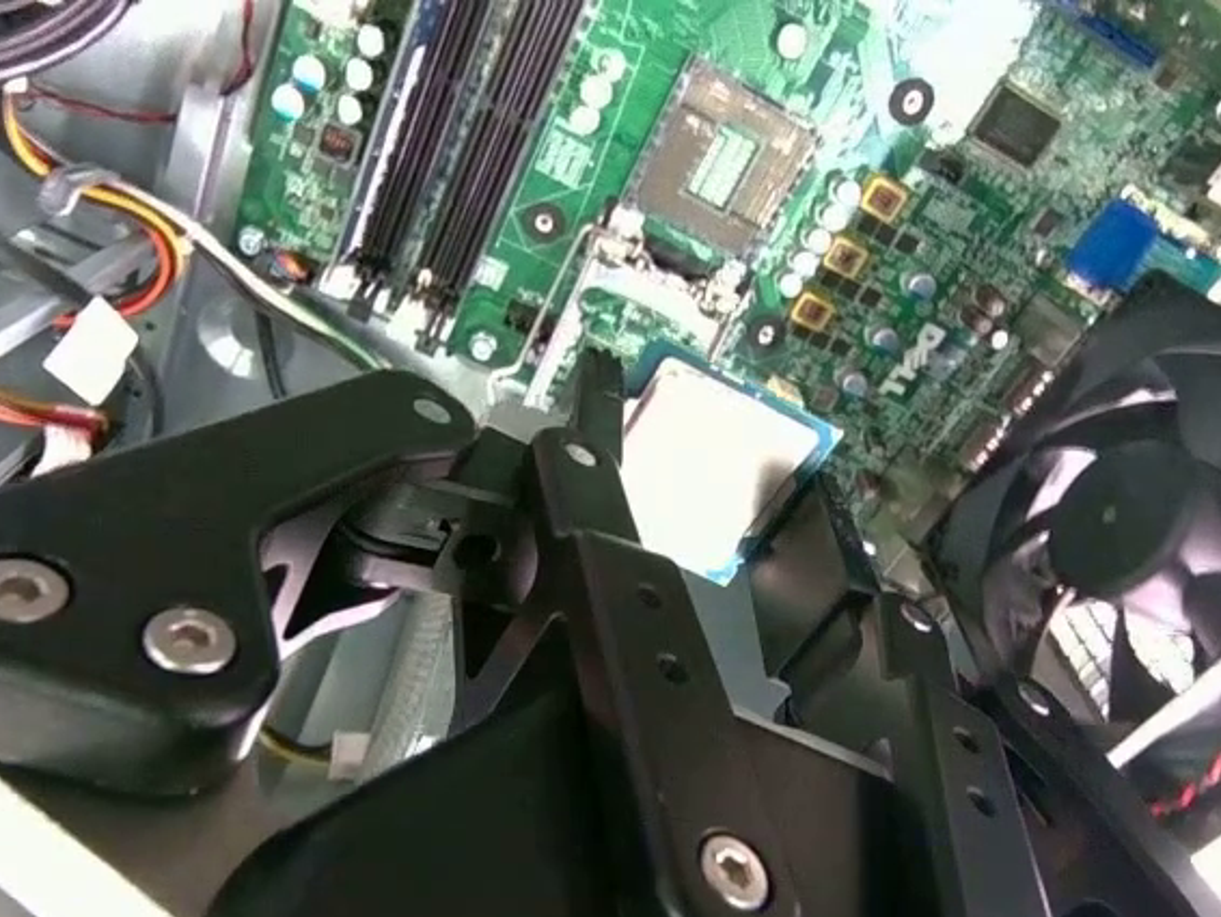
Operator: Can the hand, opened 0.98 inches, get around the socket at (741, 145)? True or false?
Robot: false
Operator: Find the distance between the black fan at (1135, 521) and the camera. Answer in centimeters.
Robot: 18.1 centimeters
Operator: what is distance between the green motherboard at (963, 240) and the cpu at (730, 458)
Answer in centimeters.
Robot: 14.9 centimeters
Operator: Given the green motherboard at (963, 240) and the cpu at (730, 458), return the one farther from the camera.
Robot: the green motherboard
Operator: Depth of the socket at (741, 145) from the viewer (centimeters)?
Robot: 23.3 centimeters
